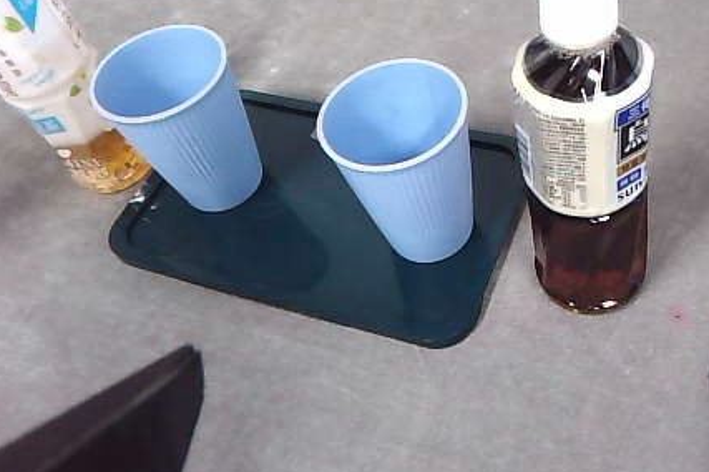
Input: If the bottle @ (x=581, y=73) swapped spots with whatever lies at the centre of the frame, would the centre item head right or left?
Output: right
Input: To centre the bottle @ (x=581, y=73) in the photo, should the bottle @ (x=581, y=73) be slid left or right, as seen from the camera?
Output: left
